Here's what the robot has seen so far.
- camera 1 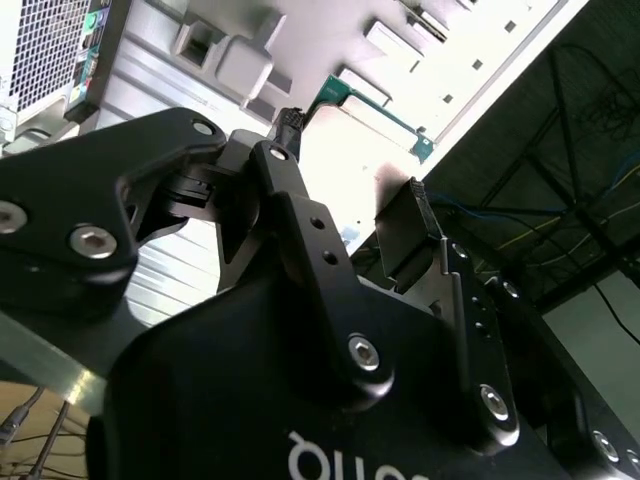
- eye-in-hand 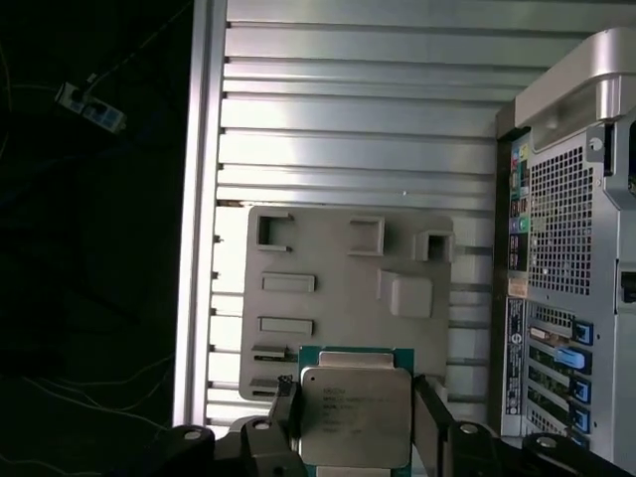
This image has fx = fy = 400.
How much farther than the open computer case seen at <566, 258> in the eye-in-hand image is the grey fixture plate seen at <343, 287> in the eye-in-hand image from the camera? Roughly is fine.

about 11cm

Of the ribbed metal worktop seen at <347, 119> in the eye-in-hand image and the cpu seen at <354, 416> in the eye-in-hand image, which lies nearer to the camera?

the cpu

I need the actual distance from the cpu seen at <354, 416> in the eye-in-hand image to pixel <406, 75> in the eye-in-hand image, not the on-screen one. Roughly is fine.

about 38cm

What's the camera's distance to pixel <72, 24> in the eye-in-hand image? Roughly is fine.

about 127cm

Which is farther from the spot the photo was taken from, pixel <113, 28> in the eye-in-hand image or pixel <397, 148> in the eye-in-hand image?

pixel <113, 28> in the eye-in-hand image

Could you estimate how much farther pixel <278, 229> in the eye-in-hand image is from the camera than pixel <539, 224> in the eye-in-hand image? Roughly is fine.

about 8cm

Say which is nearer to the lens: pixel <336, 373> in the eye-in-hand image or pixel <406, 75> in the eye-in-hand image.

pixel <336, 373> in the eye-in-hand image

